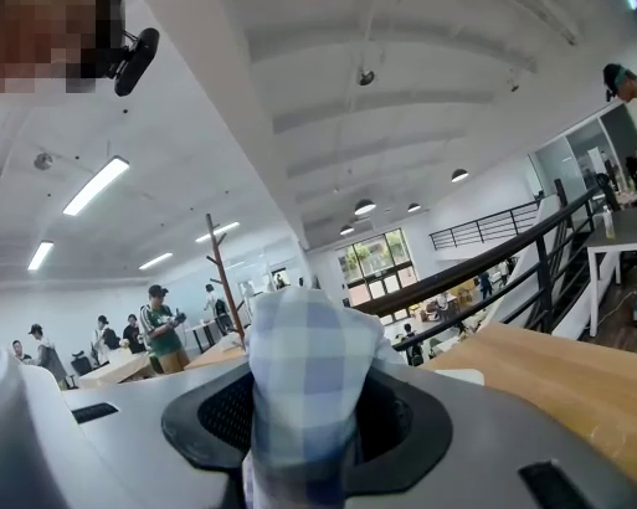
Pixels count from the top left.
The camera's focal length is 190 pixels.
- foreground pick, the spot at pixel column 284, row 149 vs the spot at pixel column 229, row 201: spot at pixel column 284, row 149
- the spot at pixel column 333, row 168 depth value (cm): 464
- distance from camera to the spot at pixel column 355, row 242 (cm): 711
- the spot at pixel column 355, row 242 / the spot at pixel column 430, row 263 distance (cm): 317
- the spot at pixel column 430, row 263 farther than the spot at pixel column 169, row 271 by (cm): 224
